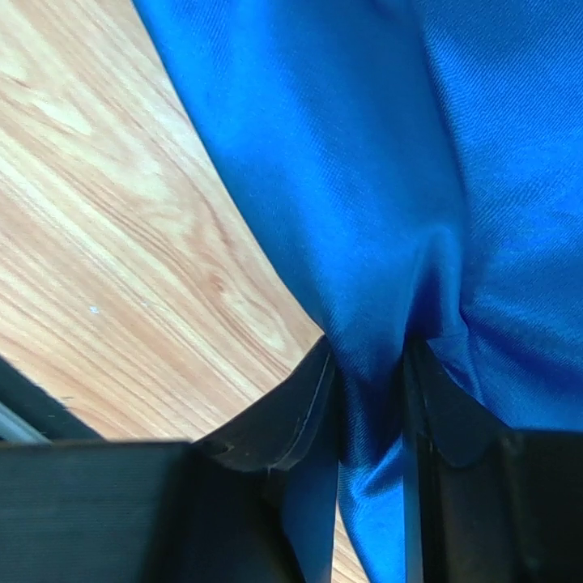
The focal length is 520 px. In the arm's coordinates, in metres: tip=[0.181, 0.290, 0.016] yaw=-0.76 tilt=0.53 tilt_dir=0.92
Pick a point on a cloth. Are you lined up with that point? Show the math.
Cloth: at (564, 185)
Where the gripper would land: (366, 349)
Offset right in the picture ~ 0.051 m
Offset up in the picture ~ 0.046 m
Picture right, in the arm's axes = (cos(yaw), sin(yaw)) = (cos(-0.76), sin(-0.76)) = (0.725, -0.689)
Picture up, in the arm's axes = (-sin(yaw), cos(yaw)) = (0.689, 0.725)
Move = offset right * picture right + offset up * picture up = 0.051 * (0.725, -0.689) + 0.046 * (0.689, 0.725) = (0.069, -0.002) m
Goal = tip + move = (0.181, 0.290) + (0.069, -0.002) = (0.250, 0.288) m
Distance to move = sqrt(0.069**2 + (-0.002)**2) = 0.069 m
Lined up (within 0.02 m)? 0.069 >= 0.02, so no
